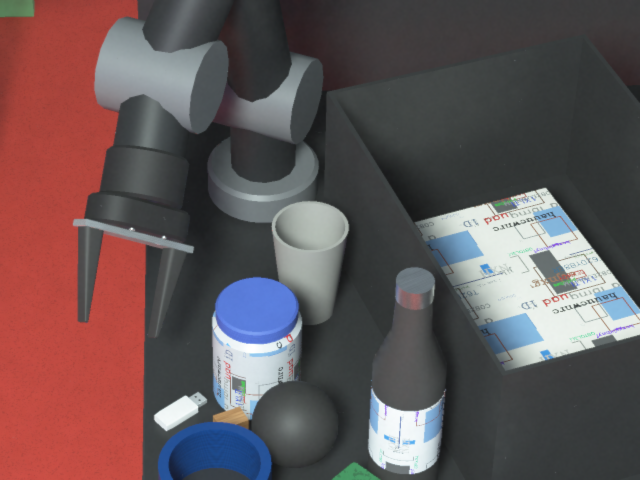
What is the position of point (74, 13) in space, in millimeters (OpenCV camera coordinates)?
(-448, -413, 3833)

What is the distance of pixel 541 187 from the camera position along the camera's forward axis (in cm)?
206.3

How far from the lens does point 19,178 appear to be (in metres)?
3.488

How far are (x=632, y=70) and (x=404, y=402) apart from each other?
0.746m

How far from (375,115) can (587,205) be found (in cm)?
25.0

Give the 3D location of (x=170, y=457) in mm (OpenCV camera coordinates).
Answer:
(-123, 180, 1735)

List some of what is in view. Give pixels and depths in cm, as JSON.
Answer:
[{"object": "bottle", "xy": [408, 387], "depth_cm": 166.6}, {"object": "ball", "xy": [295, 423], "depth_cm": 174.0}]

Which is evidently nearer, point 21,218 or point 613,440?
point 613,440

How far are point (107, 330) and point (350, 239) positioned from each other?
1.346 m

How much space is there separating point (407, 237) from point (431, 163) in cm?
23.5

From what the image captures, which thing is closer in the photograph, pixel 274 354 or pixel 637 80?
pixel 274 354

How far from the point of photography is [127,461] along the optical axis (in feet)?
9.935

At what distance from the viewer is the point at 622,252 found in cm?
199.5

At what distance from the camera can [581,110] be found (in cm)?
200.9

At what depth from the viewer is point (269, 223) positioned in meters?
2.021

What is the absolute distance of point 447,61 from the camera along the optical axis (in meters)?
2.273

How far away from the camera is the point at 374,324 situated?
6.300 feet

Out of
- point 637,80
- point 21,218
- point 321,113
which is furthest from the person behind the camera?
point 21,218
